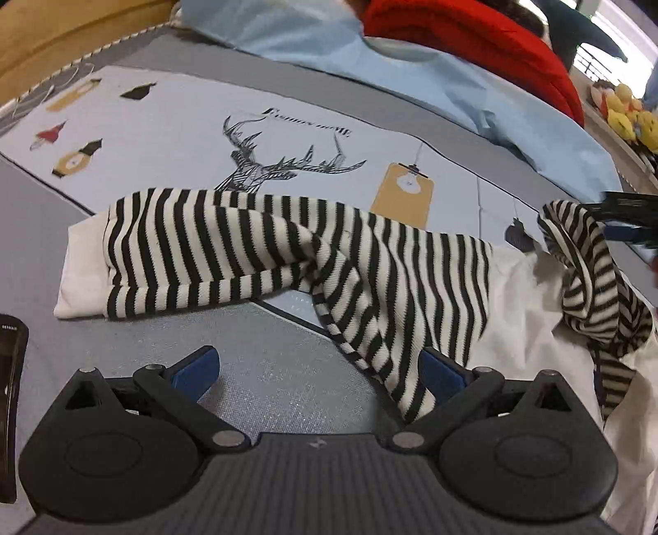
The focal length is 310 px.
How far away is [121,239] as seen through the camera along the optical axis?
194 mm

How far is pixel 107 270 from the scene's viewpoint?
0.20m

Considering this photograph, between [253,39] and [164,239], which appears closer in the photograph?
[164,239]

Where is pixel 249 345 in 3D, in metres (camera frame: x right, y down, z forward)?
(-0.050, 0.049, 0.206)

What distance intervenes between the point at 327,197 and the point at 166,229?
162mm

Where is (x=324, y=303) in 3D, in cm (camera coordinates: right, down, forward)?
(0.3, 2.1, 22.2)

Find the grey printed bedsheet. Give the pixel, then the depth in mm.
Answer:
(173, 124), 333 mm

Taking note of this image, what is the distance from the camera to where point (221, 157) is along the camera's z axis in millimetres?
308

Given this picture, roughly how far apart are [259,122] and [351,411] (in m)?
0.35

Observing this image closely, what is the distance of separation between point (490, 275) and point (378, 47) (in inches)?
21.99

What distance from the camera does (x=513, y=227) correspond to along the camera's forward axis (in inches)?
13.70

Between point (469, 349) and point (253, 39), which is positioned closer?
point (469, 349)

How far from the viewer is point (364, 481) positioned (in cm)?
4.7

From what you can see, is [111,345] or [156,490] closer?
[156,490]

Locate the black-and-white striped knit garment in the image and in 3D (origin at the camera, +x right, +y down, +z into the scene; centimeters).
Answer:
(288, 251), at (-2.2, -1.6, 20.9)

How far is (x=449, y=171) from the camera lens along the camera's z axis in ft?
1.25

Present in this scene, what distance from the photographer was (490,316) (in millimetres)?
226

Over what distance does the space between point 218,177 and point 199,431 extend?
0.28 meters

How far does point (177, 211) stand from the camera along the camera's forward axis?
200 millimetres
